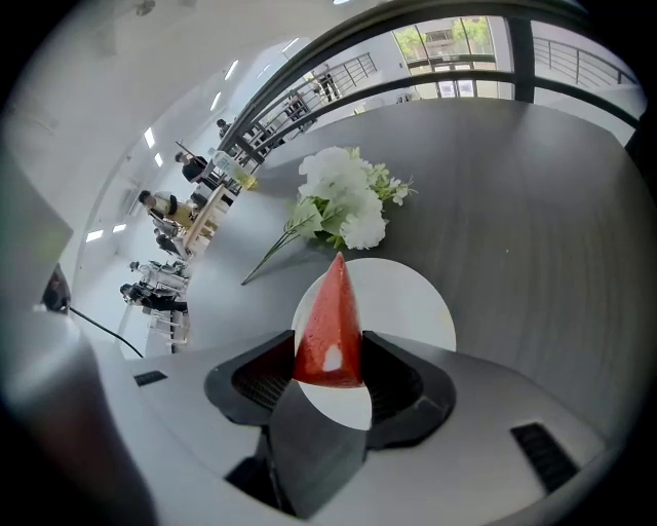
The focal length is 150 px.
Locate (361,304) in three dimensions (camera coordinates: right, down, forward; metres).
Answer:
(0.032, 0.045, 0.147)

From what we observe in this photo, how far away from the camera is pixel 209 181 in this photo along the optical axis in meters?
1.802

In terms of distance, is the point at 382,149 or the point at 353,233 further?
the point at 382,149

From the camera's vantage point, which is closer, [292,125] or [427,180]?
[427,180]

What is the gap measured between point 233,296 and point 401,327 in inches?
12.01

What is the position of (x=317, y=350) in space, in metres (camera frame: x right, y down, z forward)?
(-0.006, 0.052, 0.079)

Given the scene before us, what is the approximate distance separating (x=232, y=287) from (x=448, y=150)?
1.483ft

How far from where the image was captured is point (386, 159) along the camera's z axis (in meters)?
0.211

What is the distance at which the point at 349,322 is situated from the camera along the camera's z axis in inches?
3.34

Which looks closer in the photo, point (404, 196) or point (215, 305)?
point (404, 196)

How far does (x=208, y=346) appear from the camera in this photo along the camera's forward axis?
0.267m

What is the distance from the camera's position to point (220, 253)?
1.413 feet

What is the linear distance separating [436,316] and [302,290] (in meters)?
0.150

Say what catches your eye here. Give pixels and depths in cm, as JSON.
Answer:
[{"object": "watermelon slice", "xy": [331, 314], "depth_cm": 8.7}]

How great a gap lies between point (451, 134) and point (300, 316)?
13.59 inches

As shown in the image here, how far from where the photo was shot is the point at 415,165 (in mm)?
178

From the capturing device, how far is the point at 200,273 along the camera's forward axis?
482 mm

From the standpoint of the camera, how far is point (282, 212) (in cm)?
30.8
